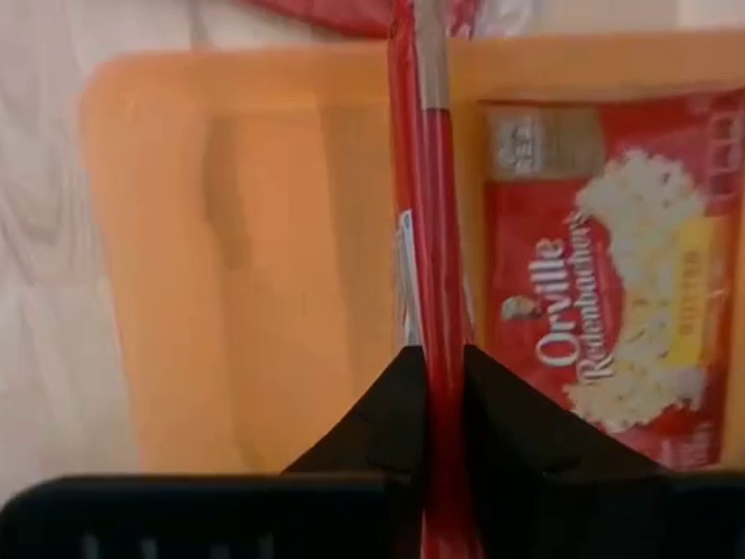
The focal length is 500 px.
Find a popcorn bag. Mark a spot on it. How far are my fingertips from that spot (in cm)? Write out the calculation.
Where the fingertips would meet: at (440, 373), depth ≈ 11.0 cm
Popcorn bag: at (615, 187), depth ≈ 19.7 cm
Forward = object depth - fingertip depth = 19.7 - 11.0 = 8.7 cm
Right of the fingertips ≈ 7.7 cm
Down from the fingertips ≈ -5.8 cm
Distance = sqrt(forward^2 + right^2 + down^2) = sqrt(8.7^2 + 7.7^2 + (-5.8)^2) = 13.0 cm
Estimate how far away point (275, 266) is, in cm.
21.2
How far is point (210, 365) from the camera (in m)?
0.223
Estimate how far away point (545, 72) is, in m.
0.191
